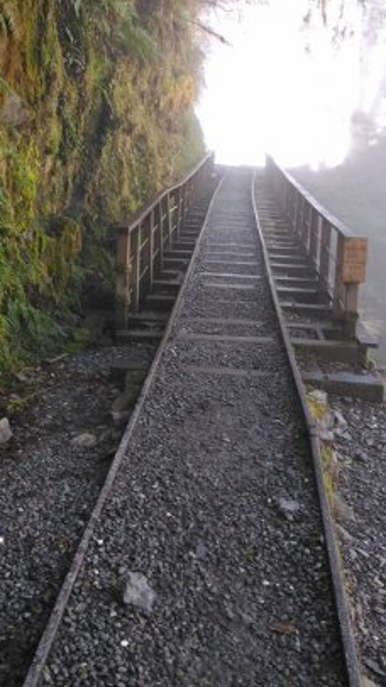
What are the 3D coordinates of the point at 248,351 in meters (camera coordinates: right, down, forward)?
(0.53, 0.07, 6.29)

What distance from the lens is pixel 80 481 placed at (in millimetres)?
4211

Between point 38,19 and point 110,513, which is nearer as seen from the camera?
point 110,513

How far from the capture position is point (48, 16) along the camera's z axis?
568 cm

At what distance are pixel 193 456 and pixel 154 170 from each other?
8073 mm

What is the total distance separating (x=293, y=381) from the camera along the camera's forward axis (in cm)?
555

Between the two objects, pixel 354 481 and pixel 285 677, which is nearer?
pixel 285 677

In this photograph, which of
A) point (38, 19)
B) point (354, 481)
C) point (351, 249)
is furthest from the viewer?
point (351, 249)

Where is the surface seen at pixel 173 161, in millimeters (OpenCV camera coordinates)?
(-440, -4106, 14245)

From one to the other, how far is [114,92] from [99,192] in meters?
1.39

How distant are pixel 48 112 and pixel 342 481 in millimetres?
4374

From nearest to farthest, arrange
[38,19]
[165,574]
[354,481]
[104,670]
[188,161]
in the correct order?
1. [104,670]
2. [165,574]
3. [354,481]
4. [38,19]
5. [188,161]

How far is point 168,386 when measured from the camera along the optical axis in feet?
17.8

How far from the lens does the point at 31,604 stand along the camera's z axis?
3136 mm

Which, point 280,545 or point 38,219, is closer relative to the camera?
point 280,545

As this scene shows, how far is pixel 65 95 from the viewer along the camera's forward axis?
21.6 feet

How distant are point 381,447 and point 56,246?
3790 millimetres

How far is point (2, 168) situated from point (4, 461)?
7.55 feet

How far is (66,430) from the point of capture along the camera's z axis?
196 inches

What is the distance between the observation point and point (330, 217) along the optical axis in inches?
307

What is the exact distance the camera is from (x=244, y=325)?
7.01 m

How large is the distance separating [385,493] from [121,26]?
21.8 feet

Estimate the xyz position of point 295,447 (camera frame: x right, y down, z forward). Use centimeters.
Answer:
(71, 71, 454)
